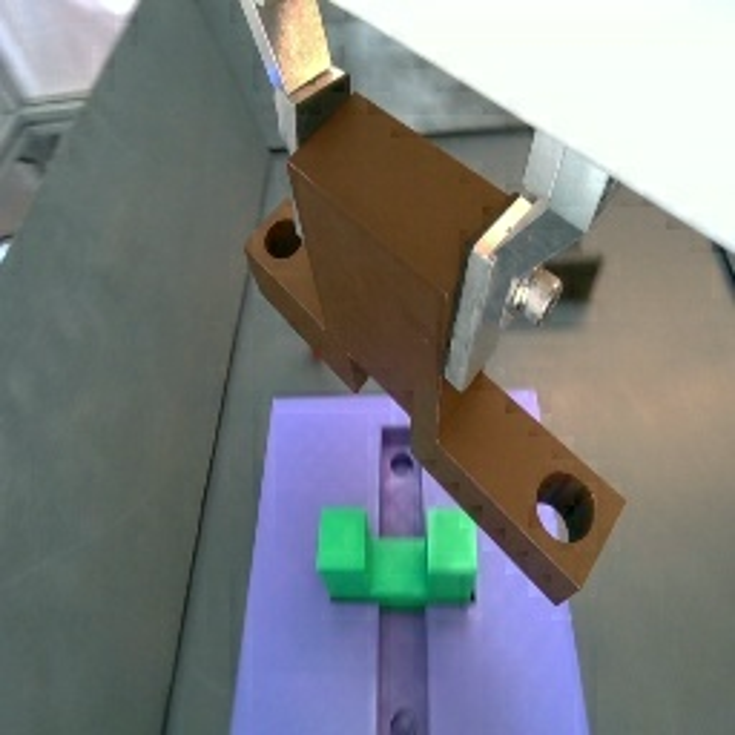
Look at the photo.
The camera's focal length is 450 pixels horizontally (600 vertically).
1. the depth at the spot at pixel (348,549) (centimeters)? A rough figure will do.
Approx. 29 cm
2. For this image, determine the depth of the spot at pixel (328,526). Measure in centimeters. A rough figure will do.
Approx. 30 cm
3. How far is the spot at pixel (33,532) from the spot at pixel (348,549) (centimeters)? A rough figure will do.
Approx. 24 cm
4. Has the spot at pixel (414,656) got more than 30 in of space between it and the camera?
No
